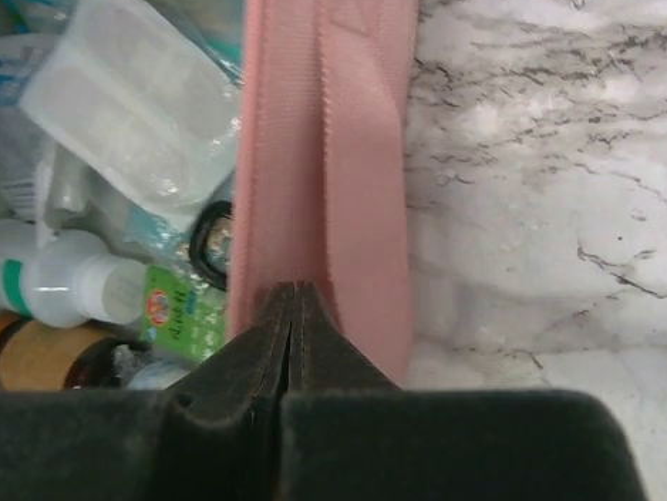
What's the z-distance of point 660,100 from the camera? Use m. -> ~0.160 m
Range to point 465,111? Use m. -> ~0.188 m
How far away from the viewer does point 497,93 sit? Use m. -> ~0.182 m
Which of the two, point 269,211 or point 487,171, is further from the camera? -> Point 487,171
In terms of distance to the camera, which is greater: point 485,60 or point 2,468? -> Point 485,60
